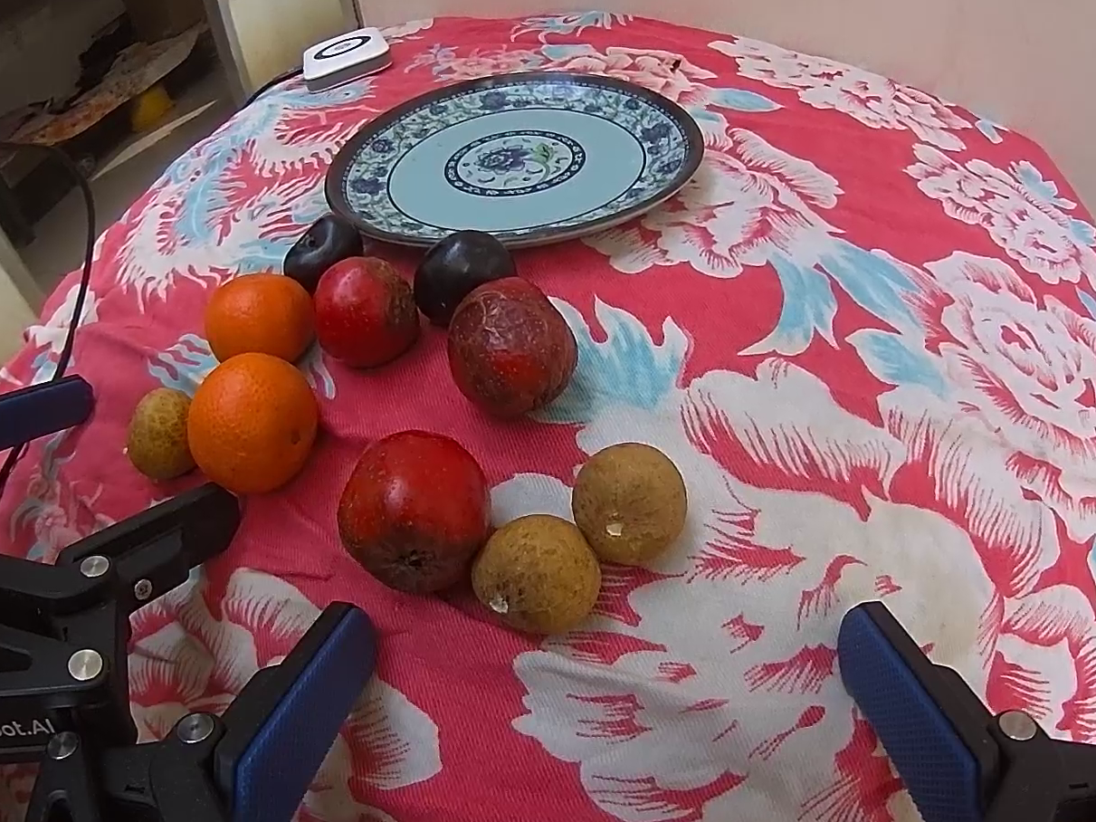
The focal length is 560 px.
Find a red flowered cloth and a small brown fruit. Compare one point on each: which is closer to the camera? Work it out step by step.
Red flowered cloth: pixel (891, 358), depth ≈ 15.2 cm
Small brown fruit: pixel (534, 574), depth ≈ 9.8 cm
Compare the depths: 9.8 < 15.2
Answer: small brown fruit
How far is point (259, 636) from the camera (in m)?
0.107
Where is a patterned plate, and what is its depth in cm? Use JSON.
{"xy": [519, 157], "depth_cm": 20.3}
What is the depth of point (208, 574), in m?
0.114
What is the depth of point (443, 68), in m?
0.274
